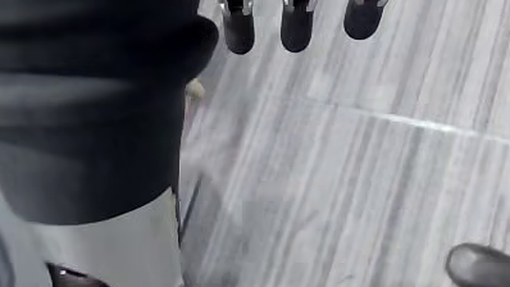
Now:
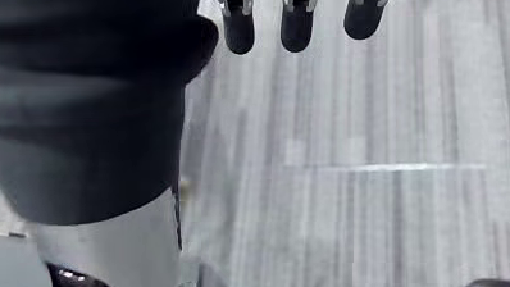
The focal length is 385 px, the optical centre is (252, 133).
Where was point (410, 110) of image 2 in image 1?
[452, 70]
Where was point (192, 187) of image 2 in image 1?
[207, 98]
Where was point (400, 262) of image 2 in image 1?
[398, 211]
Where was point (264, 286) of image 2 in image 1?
[259, 204]
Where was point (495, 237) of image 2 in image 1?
[497, 210]
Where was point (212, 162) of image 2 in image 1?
[232, 76]
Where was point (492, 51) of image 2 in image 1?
out of view
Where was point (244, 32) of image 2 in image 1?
on the gripper
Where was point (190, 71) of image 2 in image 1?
on the gripper
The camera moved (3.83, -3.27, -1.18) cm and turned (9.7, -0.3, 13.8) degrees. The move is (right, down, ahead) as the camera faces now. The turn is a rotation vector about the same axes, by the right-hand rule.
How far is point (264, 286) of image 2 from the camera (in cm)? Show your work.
Match in image 1: (259, 204)
Lens distortion: small
With the camera's turn undone = (259, 204) rotated by (-9.7, 0.3, -13.8) degrees = (287, 269)
Shift in x = 287 − 264 = 23 px
Pixels from centre = 287 − 252 = 35 px
Depth = (focal length × move right − pixels from centre × move ahead) ÷ shift = (385 × 3.83 − 35 × (-1.18)) ÷ 23 = (1474.55 − (-41.3)) ÷ 23 = 1515.85 ÷ 23 = 65.9 cm
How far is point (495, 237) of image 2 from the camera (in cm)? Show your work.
Match in image 1: (497, 210)
Lens distortion: small
With the camera's turn undone = (497, 210) rotated by (-9.7, 0.3, -13.8) degrees = (529, 216)
Shift in x = 529 − 495 = 34 px
Pixels from centre = 529 − 252 = 277 px
Depth = (focal length × move right − pixels from centre × move ahead) ÷ shift = (385 × 3.83 − 277 × (-1.18)) ÷ 34 = (1474.55 − (-326.86)) ÷ 34 = 1801.41 ÷ 34 = 53.0 cm
